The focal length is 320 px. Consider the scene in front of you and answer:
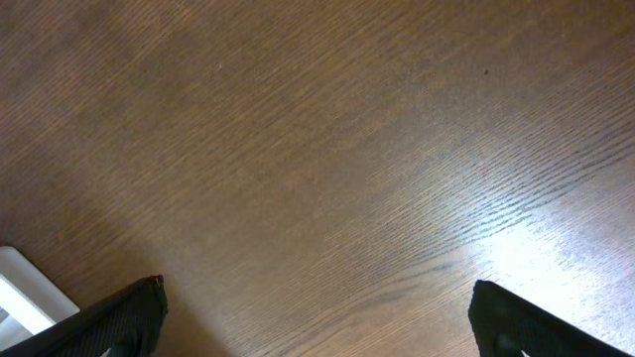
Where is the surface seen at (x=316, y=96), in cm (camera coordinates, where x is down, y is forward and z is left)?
(-5.9, 23.6, -0.1)

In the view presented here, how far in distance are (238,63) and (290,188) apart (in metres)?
0.100

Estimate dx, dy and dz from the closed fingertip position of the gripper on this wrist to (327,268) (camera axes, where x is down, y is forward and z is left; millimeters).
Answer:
(41, 174, -11)

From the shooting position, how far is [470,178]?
0.823ft

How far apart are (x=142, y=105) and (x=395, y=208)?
0.682 ft

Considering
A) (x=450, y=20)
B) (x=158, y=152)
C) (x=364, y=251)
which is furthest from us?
(x=364, y=251)

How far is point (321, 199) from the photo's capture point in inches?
10.02

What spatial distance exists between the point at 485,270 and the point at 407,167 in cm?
11.5

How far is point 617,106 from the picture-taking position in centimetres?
24.0

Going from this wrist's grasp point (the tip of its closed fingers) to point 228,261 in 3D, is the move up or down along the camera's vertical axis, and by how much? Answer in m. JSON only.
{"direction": "down", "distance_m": 0.035}

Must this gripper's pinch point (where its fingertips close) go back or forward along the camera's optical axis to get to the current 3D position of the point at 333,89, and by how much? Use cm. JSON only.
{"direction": "forward", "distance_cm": 14.0}

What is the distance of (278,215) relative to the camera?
257mm

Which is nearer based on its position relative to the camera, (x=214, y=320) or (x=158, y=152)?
(x=158, y=152)

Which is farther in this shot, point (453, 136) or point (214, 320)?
point (214, 320)

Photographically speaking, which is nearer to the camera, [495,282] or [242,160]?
[242,160]

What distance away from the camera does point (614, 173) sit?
0.825 feet

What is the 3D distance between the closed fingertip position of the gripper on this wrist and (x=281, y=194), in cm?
16.2

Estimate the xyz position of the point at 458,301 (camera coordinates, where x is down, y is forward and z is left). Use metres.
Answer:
(0.108, 0.277, -0.125)

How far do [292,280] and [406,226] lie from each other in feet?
0.343

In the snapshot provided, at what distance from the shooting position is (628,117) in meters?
0.241

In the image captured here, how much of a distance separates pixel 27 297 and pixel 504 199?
35.6cm

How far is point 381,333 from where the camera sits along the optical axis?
0.933 ft

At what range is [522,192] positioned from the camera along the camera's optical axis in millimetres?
254

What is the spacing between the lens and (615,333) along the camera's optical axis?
0.286 meters

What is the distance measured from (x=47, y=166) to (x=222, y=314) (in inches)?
7.20

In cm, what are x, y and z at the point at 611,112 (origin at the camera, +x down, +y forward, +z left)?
(-4.9, 24.0, -22.4)

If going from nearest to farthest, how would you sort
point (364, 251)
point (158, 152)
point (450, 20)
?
point (450, 20) < point (158, 152) < point (364, 251)
